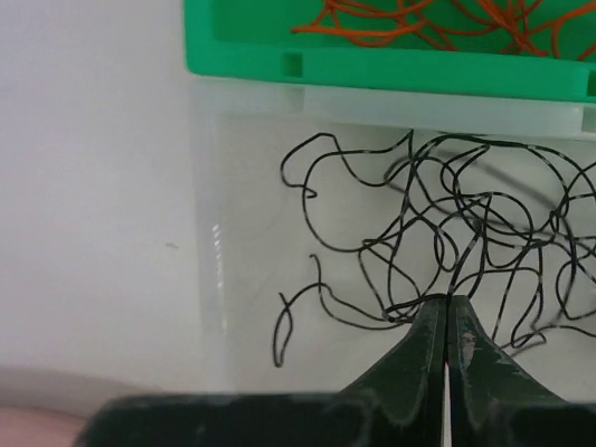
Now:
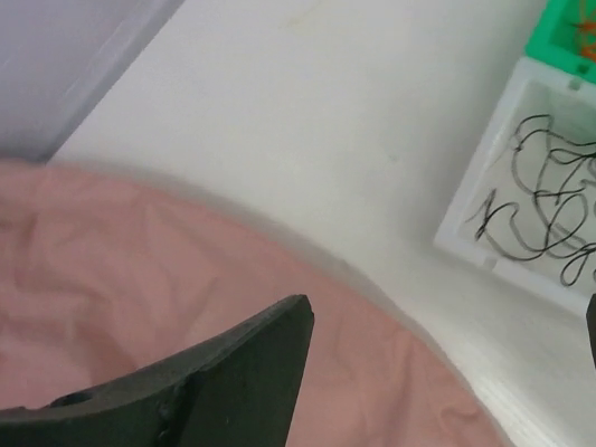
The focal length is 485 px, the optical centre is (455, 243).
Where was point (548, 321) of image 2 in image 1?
hidden
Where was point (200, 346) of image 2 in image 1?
on the gripper
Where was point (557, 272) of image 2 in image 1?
hidden
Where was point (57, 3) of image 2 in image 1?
out of view
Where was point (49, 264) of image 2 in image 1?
out of view
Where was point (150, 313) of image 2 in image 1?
out of view
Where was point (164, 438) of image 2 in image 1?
on the gripper
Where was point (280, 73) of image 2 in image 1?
out of view
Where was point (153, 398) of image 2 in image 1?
on the gripper
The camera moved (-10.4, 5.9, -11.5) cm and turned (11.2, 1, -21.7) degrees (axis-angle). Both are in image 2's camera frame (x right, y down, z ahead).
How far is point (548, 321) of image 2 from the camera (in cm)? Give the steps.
Same point in image 1: hidden, so can't triangulate
Depth by eye ~ 34.4 cm
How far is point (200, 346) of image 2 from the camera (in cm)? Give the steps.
Same point in image 1: it moves with the camera, so can't triangulate
Depth by eye ~ 10.1 cm
